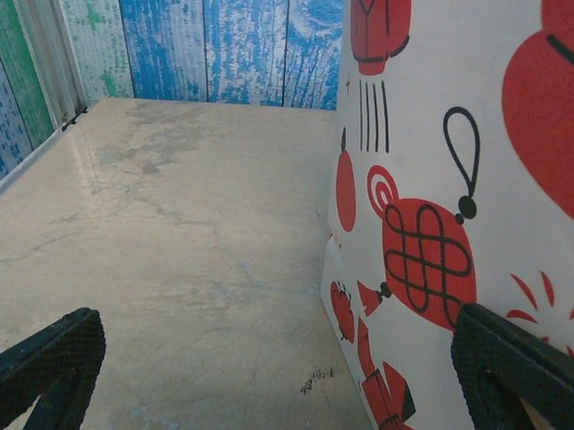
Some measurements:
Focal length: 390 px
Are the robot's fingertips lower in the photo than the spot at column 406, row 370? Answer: No
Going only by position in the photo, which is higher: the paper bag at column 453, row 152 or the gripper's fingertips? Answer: The paper bag at column 453, row 152
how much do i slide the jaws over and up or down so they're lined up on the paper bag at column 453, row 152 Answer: Right by 40 millimeters and up by 41 millimeters
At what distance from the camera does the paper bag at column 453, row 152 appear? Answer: 88 millimeters
